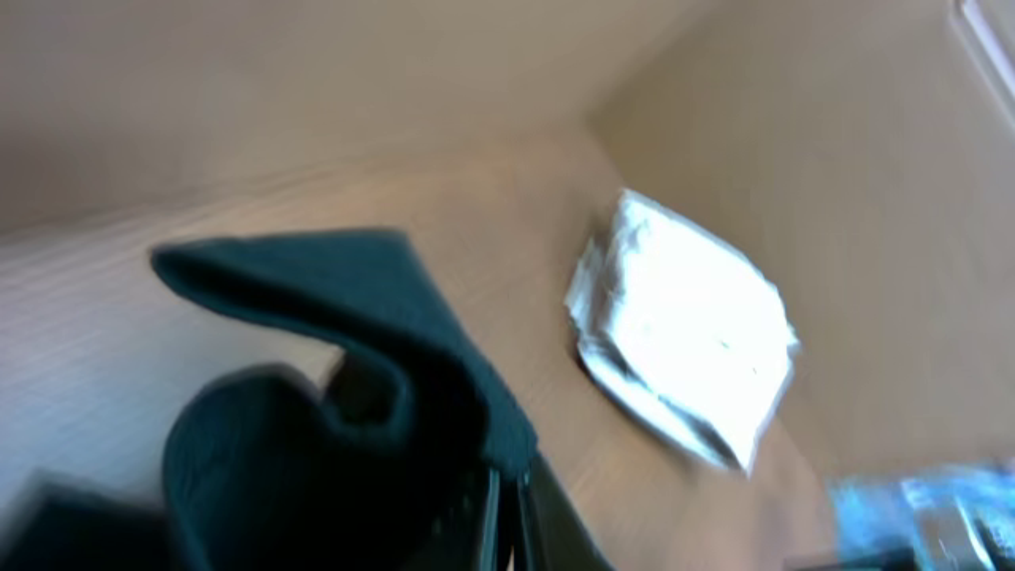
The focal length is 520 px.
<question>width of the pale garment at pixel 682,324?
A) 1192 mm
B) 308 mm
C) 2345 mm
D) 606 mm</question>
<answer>B)</answer>
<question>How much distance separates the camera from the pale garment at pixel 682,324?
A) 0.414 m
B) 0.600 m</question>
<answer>B)</answer>
